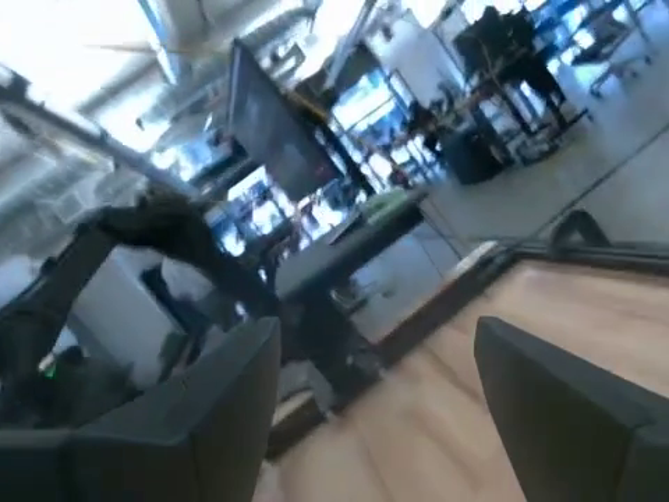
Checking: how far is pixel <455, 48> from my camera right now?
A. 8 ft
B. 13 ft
B
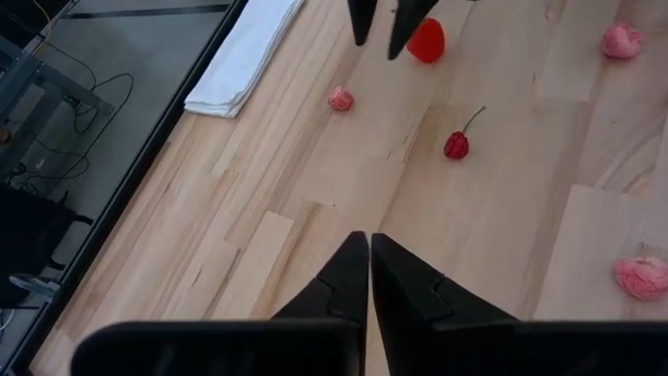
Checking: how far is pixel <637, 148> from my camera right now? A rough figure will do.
1 ft
